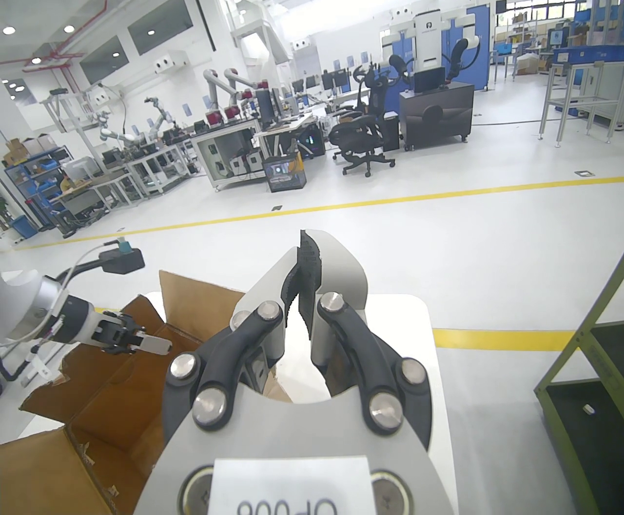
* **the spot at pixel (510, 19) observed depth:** 4.5 m.
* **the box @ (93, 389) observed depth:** 0.4 m.
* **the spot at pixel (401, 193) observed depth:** 2.3 m.
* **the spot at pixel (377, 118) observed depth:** 2.6 m.
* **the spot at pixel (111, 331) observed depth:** 0.3 m.
